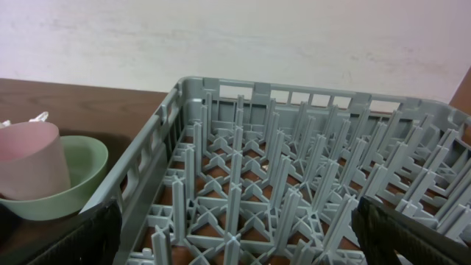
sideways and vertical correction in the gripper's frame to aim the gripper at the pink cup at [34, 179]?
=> Left by 204 mm; down by 74 mm.
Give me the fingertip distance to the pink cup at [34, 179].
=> Around 251 mm.
